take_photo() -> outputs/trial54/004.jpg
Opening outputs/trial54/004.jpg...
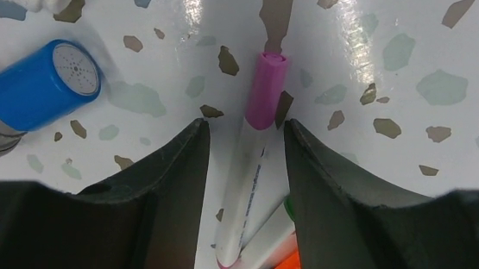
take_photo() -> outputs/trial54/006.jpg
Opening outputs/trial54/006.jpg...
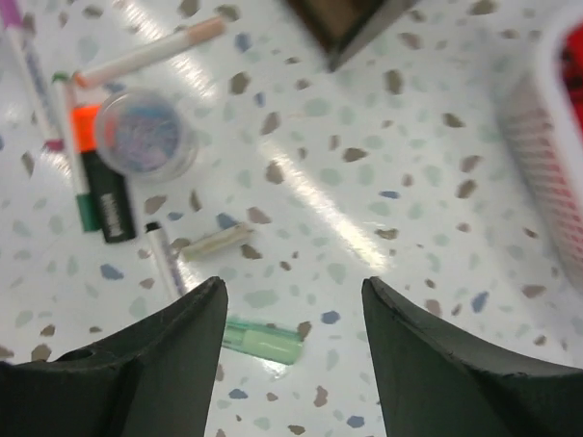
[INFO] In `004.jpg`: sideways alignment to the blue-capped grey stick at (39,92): Left 0.07 m.
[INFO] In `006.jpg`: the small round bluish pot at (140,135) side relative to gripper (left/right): Left.
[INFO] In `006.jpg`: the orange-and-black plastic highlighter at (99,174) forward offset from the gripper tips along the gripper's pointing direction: 0.14 m.
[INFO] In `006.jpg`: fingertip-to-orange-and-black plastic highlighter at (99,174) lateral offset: Left 0.15 m.
